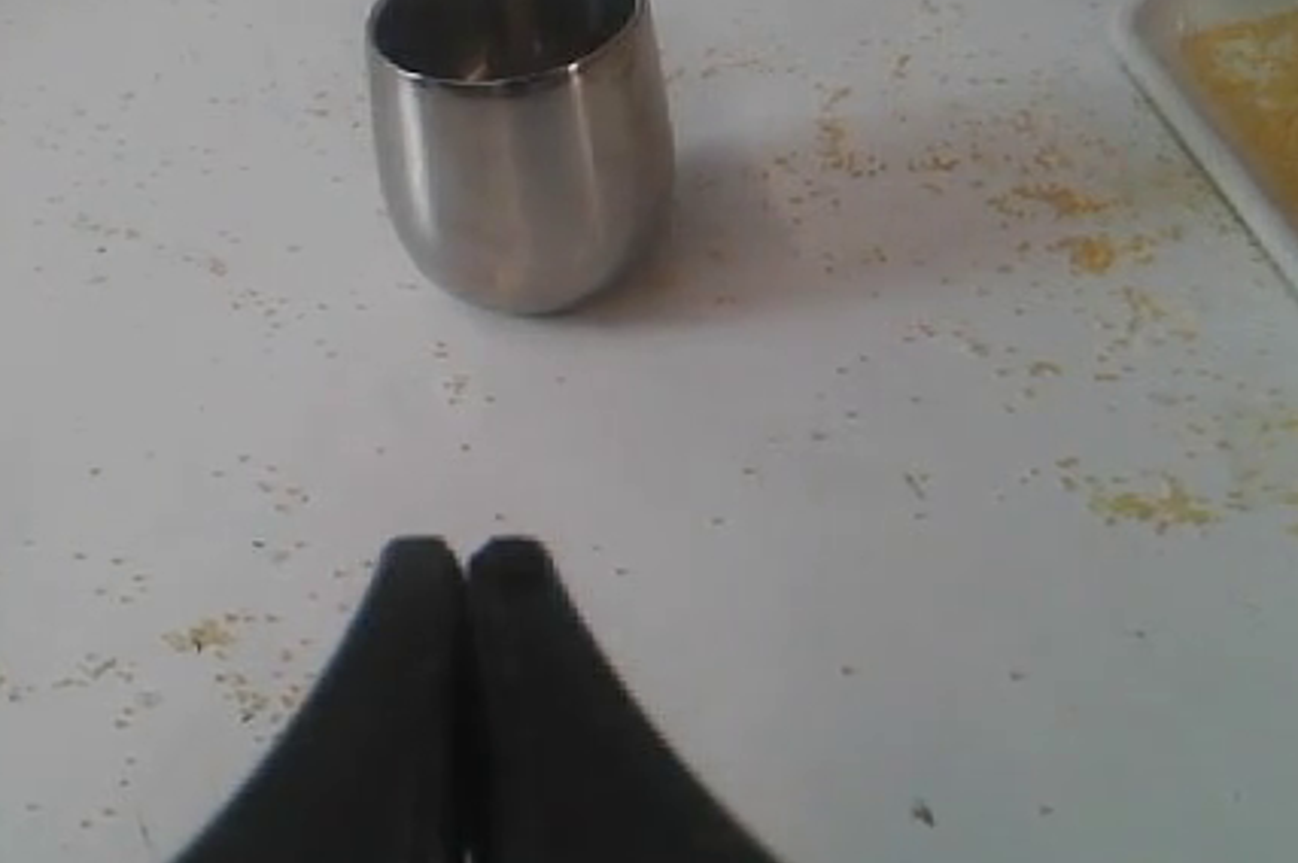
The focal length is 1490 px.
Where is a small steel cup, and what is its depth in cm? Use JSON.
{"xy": [524, 147], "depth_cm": 33.2}
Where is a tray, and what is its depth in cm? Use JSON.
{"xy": [1153, 28], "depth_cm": 42.7}
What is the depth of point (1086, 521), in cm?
30.0
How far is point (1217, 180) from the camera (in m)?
0.373
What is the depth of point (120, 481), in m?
0.350
